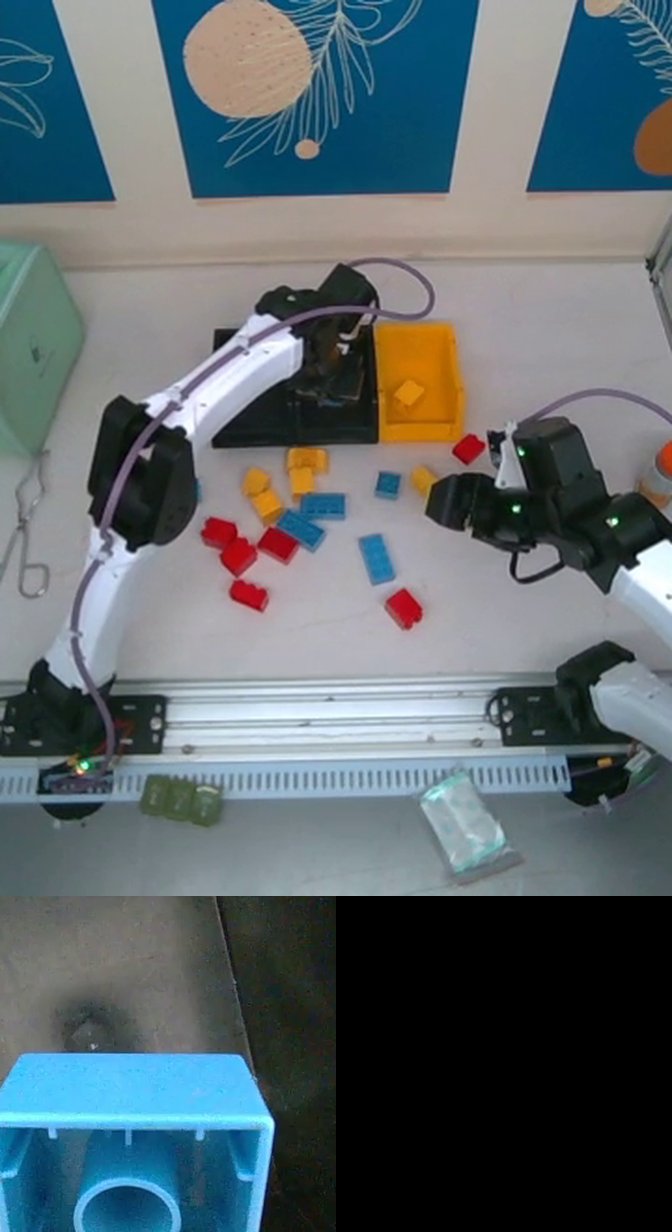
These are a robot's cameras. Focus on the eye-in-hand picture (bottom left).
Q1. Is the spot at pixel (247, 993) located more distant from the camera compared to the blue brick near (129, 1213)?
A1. Yes

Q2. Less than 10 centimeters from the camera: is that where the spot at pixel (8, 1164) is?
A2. Yes

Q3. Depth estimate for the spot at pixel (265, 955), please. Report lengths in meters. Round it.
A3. Approximately 0.14 meters

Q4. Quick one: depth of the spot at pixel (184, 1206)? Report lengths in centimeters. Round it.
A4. Approximately 8 centimeters

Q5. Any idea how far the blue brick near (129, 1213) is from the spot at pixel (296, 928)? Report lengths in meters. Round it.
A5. Approximately 0.07 meters

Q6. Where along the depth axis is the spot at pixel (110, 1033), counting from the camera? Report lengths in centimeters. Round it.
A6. Approximately 16 centimeters

